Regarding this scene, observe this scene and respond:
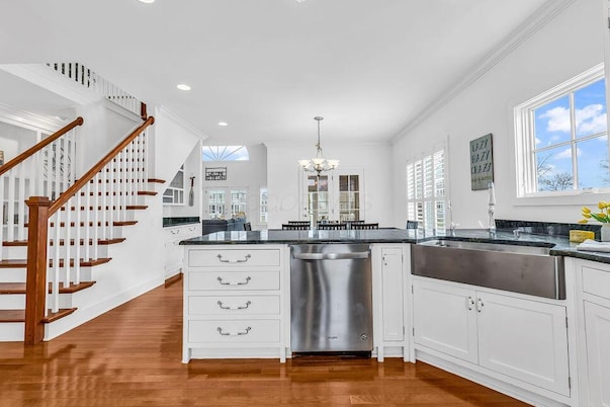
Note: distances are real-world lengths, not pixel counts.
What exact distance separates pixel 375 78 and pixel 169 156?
11.1 feet

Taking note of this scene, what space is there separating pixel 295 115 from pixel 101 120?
290 centimetres

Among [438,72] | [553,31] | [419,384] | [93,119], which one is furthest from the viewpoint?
[93,119]

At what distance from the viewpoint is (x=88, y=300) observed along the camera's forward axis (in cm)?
317

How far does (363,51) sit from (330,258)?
204 centimetres

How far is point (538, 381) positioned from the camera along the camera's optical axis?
1.62 m

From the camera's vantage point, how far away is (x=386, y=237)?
2.31 m

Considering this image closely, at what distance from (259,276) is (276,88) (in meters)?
2.57

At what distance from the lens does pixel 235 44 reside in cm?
278

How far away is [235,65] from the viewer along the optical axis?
10.5ft

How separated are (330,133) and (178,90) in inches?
119

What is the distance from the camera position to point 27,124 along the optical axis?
4.36 m

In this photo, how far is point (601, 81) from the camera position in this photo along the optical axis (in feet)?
6.69

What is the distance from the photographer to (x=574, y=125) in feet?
7.39

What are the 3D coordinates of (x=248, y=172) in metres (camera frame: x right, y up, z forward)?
(-1.67, 0.91, 8.98)

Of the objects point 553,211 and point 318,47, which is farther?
point 318,47

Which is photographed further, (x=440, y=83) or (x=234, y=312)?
(x=440, y=83)

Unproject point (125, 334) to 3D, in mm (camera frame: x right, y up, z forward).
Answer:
(-1605, -1174, 2751)

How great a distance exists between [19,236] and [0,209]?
560mm

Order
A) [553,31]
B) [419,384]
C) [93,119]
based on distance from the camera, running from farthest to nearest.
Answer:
[93,119], [553,31], [419,384]

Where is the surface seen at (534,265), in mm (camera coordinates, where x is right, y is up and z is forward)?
(1227, -332, 1616)

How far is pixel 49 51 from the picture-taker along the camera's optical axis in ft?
9.27

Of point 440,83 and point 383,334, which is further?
point 440,83
